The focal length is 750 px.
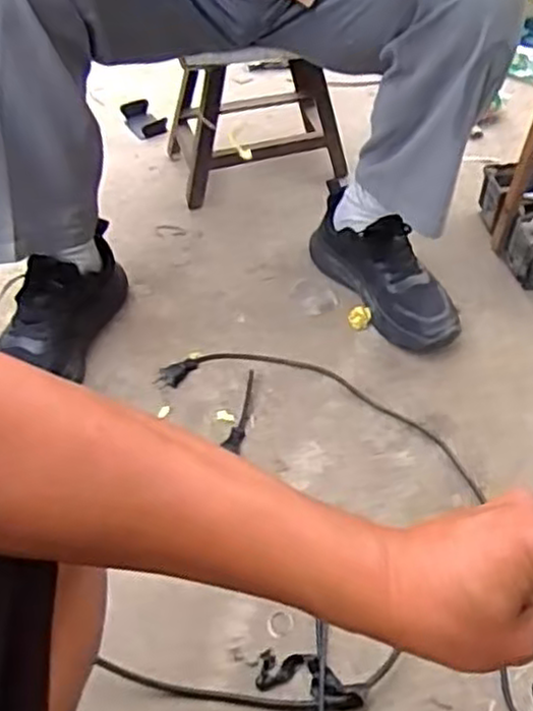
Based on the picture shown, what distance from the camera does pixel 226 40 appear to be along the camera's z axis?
2.949 feet

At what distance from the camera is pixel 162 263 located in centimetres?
104.0

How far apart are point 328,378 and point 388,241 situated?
0.186 metres

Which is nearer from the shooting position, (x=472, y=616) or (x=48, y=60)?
(x=472, y=616)

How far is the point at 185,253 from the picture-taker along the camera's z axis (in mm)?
1053

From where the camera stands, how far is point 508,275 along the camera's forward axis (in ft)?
3.341

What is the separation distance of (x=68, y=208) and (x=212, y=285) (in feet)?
0.840

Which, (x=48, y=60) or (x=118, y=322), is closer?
(x=48, y=60)

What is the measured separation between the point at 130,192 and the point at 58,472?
2.849 ft

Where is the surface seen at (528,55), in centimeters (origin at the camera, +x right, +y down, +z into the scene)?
(49.5, -56.6, 132.0)

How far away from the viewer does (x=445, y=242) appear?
107.2cm

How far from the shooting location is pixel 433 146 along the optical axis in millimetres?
758

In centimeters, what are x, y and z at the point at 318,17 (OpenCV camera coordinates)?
(5.9, -38.7, 81.1)

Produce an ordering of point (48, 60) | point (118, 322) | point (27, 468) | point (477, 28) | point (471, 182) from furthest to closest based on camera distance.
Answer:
1. point (471, 182)
2. point (118, 322)
3. point (48, 60)
4. point (477, 28)
5. point (27, 468)

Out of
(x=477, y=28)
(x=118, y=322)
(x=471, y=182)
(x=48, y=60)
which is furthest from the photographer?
(x=471, y=182)

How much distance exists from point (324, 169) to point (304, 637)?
0.681 metres

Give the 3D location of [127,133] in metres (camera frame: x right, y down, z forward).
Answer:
(-0.232, -0.373, 1.229)

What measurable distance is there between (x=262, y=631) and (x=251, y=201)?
1.948 ft

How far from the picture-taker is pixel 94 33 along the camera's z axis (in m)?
0.731

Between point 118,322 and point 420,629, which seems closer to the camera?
point 420,629

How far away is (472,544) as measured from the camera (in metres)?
0.348

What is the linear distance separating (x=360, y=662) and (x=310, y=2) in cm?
69.2

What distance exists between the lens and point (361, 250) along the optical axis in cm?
92.7
